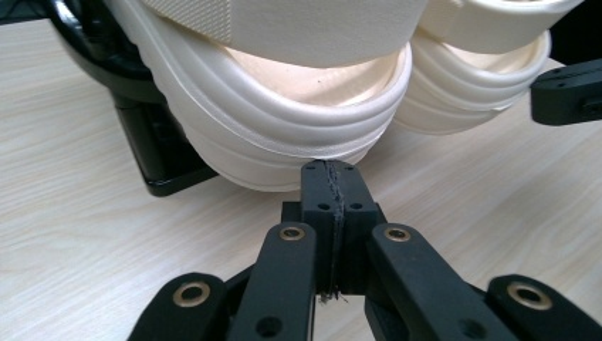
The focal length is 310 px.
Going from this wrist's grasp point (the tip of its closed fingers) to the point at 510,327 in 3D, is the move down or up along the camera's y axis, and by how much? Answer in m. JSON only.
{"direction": "down", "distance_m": 0.020}

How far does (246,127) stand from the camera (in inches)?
3.59

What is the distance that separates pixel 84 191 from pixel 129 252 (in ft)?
0.22

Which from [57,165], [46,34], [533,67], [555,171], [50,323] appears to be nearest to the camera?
[533,67]

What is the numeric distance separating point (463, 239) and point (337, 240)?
0.606ft

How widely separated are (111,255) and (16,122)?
0.17m

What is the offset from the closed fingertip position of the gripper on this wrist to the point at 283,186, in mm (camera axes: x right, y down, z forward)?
(-17, -1, 17)

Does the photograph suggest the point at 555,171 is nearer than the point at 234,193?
No

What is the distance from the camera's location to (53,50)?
1.140 feet

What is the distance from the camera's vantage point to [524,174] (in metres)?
0.27

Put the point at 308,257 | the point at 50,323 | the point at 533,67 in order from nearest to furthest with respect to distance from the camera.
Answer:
1. the point at 308,257
2. the point at 533,67
3. the point at 50,323

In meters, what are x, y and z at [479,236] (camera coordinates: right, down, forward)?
(0.131, 0.048, 0.225)

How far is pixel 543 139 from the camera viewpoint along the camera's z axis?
30.4 centimetres

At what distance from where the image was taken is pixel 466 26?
127 mm

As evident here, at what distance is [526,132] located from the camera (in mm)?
310

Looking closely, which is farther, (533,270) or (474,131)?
(474,131)

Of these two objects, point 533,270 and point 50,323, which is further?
point 533,270

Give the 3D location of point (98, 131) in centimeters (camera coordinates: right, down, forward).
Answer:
(-17.7, -3.4, 26.8)

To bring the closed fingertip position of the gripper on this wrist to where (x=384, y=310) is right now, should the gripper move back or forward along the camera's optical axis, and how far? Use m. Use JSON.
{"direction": "back", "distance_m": 0.042}

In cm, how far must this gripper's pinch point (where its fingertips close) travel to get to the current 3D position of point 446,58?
8.5

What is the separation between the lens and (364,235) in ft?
0.25

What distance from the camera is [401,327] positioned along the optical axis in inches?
2.58

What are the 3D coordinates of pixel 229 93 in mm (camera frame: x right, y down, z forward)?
(-20, -22, 85)

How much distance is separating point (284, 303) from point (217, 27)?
0.202 feet

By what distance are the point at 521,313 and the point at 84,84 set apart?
0.38m

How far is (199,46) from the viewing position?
3.19 inches

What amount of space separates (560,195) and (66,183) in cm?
39.7
